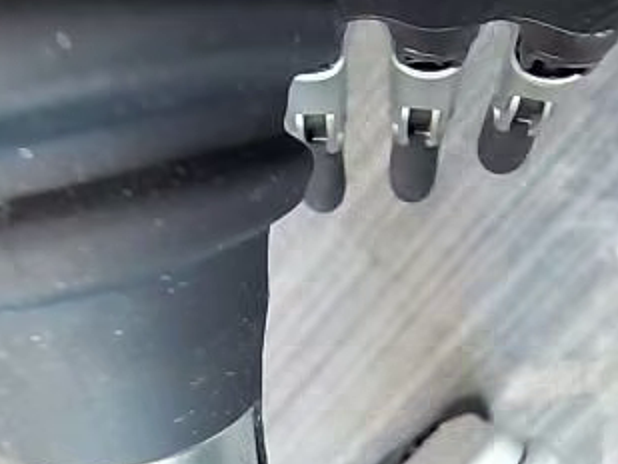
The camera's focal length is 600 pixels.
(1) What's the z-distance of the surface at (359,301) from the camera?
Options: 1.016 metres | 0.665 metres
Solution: 0.665 metres
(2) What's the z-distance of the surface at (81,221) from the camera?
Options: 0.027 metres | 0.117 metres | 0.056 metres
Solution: 0.056 metres
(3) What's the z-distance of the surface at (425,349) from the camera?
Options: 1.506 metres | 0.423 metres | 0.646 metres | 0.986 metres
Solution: 0.646 metres
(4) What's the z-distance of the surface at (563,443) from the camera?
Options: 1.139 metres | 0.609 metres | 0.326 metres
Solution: 0.609 metres
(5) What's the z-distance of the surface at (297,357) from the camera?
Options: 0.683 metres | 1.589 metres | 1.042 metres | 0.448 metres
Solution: 0.683 metres
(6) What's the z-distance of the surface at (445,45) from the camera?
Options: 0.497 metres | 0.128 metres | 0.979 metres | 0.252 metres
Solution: 0.128 metres
